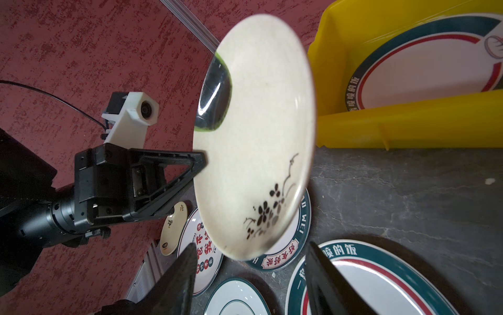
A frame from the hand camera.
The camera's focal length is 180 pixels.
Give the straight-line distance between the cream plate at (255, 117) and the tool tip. I'd put it at 0.080 metres.
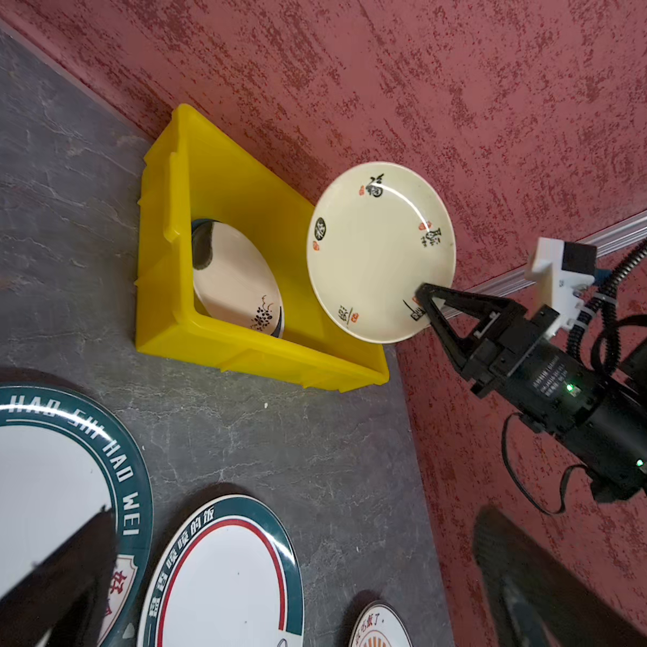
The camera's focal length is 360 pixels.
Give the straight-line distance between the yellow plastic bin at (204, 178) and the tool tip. I'd put it at 0.439 metres.
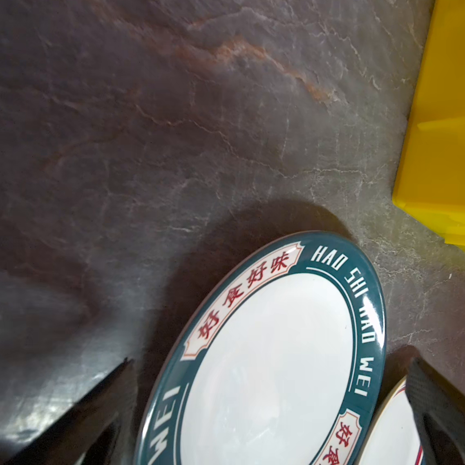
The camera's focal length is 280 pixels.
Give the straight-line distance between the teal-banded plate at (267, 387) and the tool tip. I'd put it at 0.081 metres.
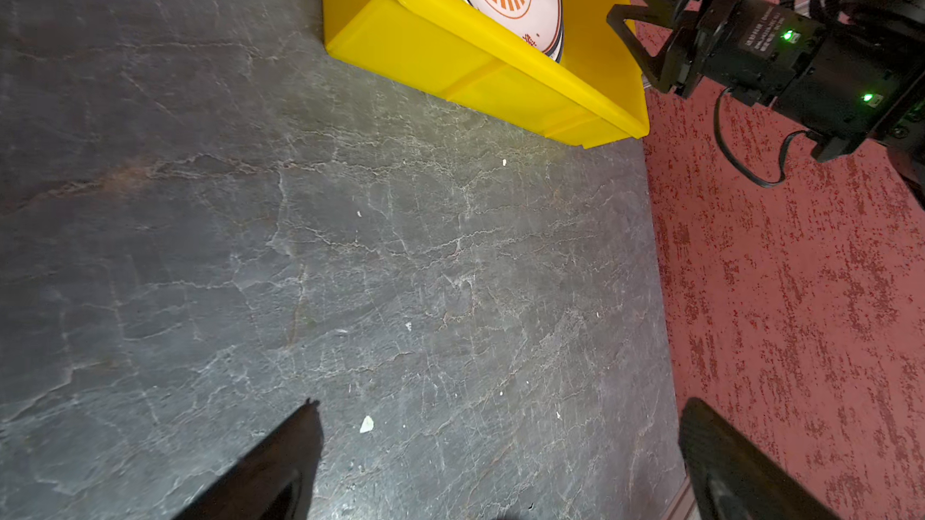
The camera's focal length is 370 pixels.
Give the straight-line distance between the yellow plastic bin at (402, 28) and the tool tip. I'd put it at 0.200 metres.
